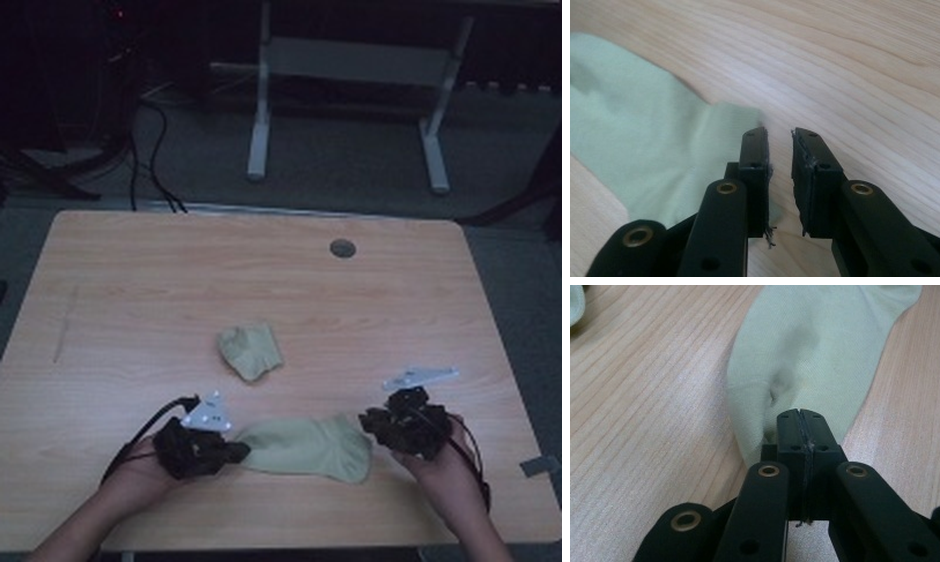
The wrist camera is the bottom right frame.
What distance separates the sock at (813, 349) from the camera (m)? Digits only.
0.134
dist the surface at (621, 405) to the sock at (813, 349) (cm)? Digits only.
9.8
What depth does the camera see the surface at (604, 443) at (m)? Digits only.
0.108
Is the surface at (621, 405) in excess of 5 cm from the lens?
yes
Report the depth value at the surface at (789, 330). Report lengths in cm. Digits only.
11.7
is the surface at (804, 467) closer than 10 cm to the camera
yes
